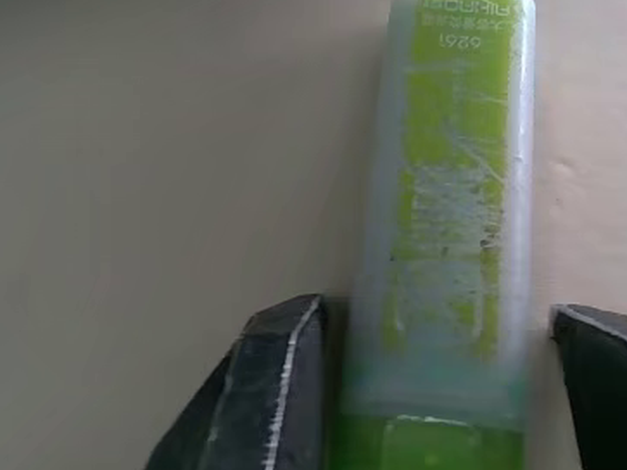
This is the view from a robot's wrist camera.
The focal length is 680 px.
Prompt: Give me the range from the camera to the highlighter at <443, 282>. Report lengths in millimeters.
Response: 89

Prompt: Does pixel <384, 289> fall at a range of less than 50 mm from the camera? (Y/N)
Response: N.

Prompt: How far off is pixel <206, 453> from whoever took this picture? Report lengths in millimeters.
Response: 64

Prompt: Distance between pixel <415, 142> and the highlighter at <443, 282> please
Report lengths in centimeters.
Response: 2.1

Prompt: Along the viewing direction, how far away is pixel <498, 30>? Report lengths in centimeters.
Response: 10.2

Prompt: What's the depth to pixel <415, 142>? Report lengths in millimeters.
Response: 97

